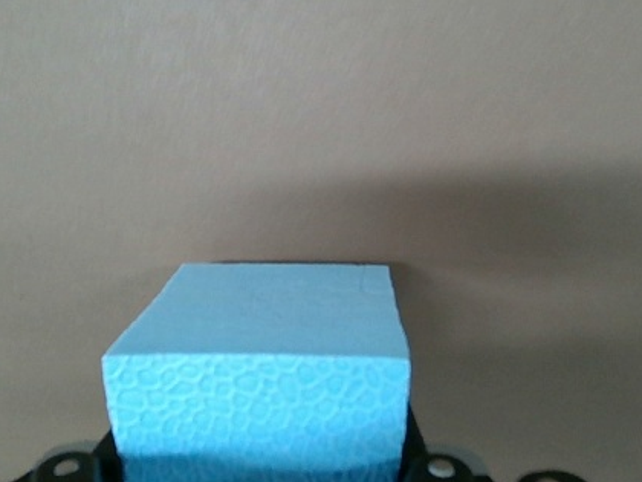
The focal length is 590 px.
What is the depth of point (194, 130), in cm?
18.0
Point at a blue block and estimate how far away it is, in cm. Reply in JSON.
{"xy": [257, 384], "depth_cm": 11.7}
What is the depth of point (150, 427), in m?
0.119
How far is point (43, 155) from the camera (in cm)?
18.4
